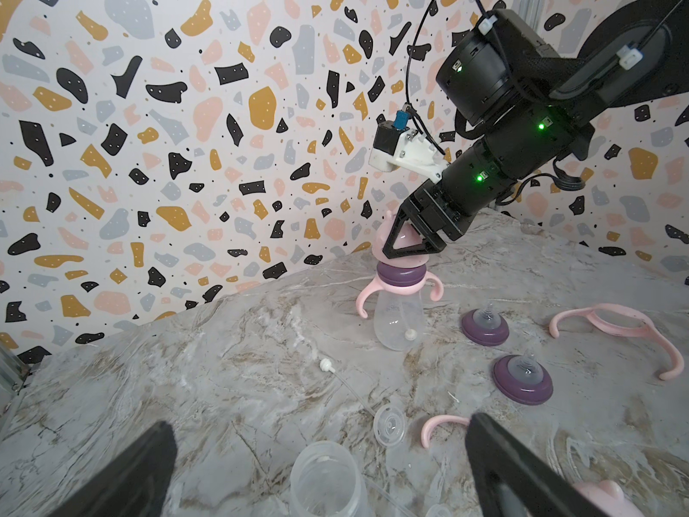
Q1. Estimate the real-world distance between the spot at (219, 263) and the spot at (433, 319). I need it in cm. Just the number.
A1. 43.9

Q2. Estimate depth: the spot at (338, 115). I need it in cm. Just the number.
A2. 59.4

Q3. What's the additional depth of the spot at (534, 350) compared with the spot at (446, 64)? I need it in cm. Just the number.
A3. 19.9

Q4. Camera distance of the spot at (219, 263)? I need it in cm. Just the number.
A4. 59.2

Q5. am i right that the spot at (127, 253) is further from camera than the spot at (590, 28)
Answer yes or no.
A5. no

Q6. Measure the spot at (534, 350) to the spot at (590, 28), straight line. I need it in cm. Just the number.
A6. 60.3

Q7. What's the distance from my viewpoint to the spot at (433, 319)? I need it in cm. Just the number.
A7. 53.2

